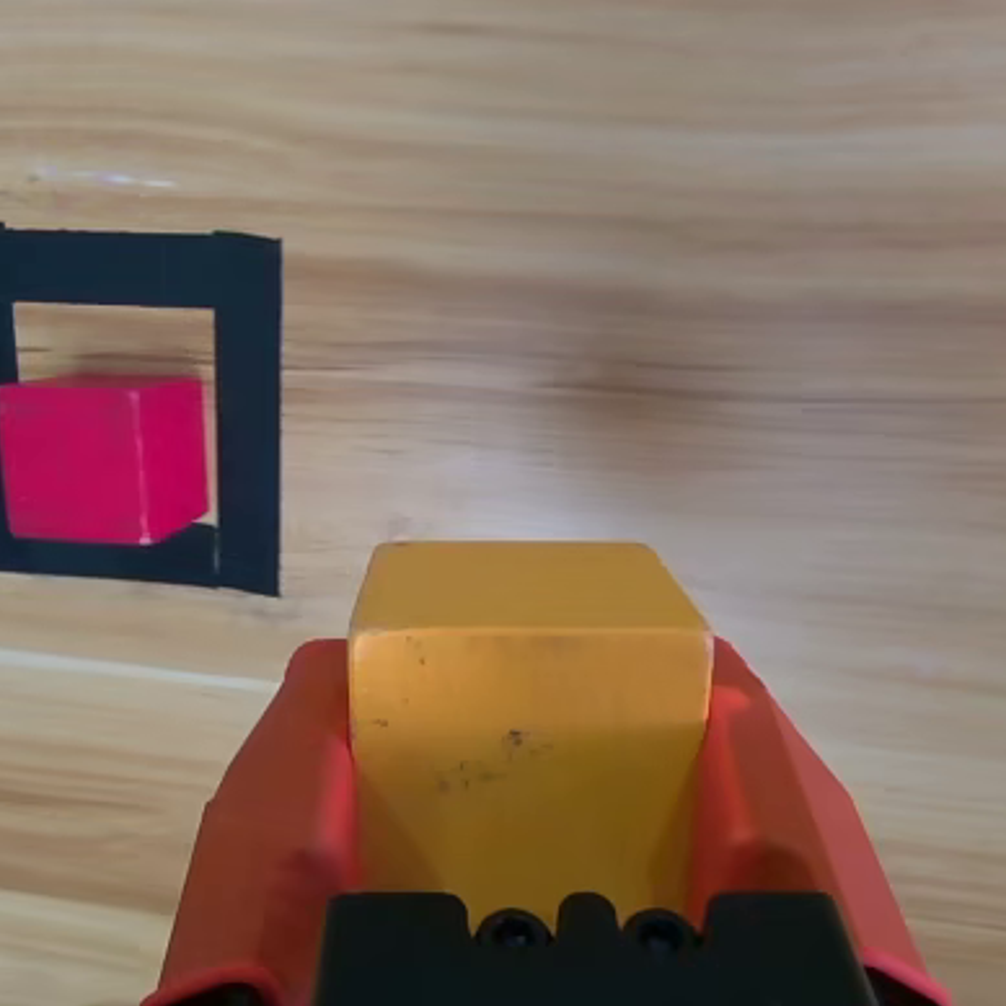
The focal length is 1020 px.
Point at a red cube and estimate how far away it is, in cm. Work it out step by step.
Location: (104, 456)
Opposite edges: (1, 462), (208, 462)
Size in the image = 208 - 1 = 207 px
True size ≈ 5.5 cm
Distance from the camera = focal length * true size / size in the image = 1020 * 5.5 / 207 = 27.1 cm
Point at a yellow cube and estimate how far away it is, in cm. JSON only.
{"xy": [531, 684], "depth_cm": 11.5}
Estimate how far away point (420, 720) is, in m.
0.116
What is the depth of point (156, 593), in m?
0.314
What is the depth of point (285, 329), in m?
0.283
